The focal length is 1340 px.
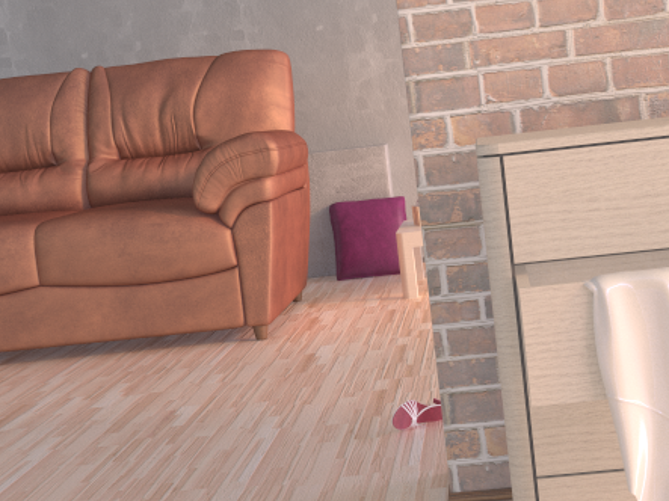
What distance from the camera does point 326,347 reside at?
3969 mm

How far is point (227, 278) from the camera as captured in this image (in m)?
4.22

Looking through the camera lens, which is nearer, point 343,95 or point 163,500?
point 163,500

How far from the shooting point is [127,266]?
4.23 metres

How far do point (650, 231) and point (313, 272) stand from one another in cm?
408

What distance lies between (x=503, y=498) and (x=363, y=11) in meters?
3.85

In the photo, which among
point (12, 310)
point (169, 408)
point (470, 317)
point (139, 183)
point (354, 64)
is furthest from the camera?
point (354, 64)

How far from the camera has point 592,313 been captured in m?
1.54

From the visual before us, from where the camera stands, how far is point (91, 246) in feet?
13.9

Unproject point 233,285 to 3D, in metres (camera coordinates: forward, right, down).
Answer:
(4.22, -0.32, 0.11)

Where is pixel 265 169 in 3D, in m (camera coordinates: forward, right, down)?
(4.16, -0.21, -0.25)

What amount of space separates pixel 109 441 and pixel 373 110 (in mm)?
3046

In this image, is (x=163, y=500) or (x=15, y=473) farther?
(x=15, y=473)

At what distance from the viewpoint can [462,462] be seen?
7.40 feet

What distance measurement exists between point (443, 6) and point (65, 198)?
2.92 m

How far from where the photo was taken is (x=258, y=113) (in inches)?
192

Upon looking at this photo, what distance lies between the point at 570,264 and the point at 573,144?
225 millimetres

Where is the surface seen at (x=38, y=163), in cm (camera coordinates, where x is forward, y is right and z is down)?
(498, -109, -32)

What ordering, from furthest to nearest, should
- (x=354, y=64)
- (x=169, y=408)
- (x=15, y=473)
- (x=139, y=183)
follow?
(x=354, y=64)
(x=139, y=183)
(x=169, y=408)
(x=15, y=473)

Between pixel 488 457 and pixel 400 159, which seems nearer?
pixel 488 457

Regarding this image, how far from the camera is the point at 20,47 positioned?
5.99 m

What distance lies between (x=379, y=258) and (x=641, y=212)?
3816 millimetres

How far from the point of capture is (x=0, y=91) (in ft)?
16.6
